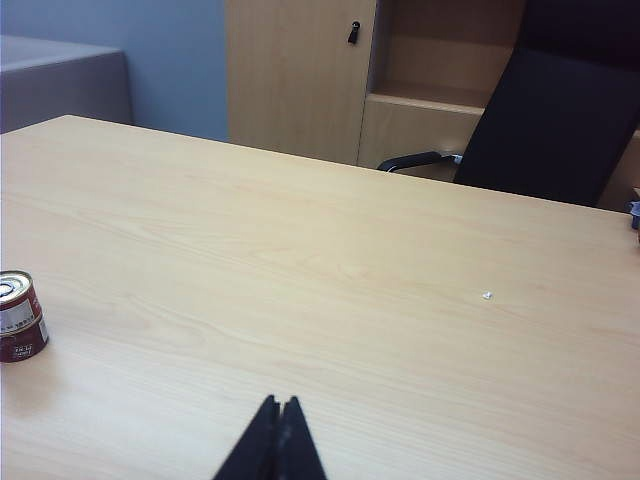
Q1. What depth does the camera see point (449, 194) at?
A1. About 91.1 cm

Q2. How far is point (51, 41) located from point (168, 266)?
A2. About 224.2 cm

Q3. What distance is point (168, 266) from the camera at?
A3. About 61.1 cm

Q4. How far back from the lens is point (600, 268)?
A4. About 69.7 cm

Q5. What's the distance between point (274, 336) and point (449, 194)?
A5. About 54.4 cm

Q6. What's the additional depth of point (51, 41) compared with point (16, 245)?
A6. About 162.0 cm

